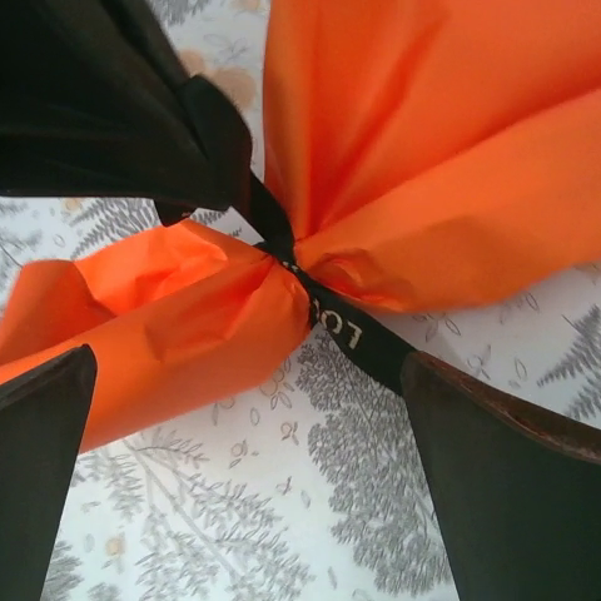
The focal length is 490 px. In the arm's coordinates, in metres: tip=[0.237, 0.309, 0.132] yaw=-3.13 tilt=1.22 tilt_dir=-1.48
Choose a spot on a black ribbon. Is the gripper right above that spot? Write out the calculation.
Black ribbon: at (373, 347)
Where the gripper would land: (301, 409)
Gap right in the picture ≈ 0.039 m
Gap up in the picture ≈ 0.021 m
Picture right, in the arm's axes = (cos(yaw), sin(yaw)) = (cos(-3.13), sin(-3.13)) = (-1.000, -0.012)
Picture up, in the arm's axes = (-sin(yaw), cos(yaw)) = (0.012, -1.000)
Move = gap right × picture right + gap up × picture up = 0.039 × (-1.000, -0.012) + 0.021 × (0.012, -1.000) = (-0.039, -0.021) m
New position = tip + move = (0.237, 0.309) + (-0.039, -0.021) = (0.198, 0.288) m
Length of the move = √((-0.039)² + (-0.021)²) = 0.044 m
Lined up (within 0.02 m)? 0.044 ≥ 0.02, so no
